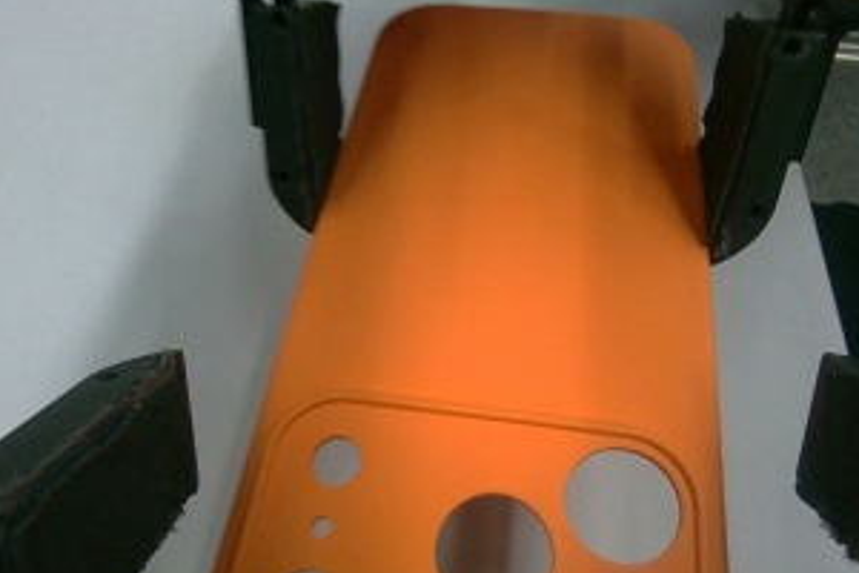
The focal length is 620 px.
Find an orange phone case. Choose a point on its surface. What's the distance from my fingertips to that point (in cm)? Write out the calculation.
Where the fingertips would meet: pixel (494, 374), depth: about 11.4 cm
Orange phone case: pixel (496, 348), depth: about 9.0 cm
Ahead = object depth - fingertip depth = 9.0 - 11.4 = -2.4 cm
Right of the fingertips: about -0.2 cm
Down from the fingertips: about -0.5 cm
Total distance = sqrt(ahead^2 + right^2 + down^2) = sqrt((-2.4)^2 + (-0.2)^2 + (-0.5)^2) = 2.5 cm
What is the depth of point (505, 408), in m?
0.09
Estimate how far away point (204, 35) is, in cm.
25.5
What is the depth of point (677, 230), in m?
0.10
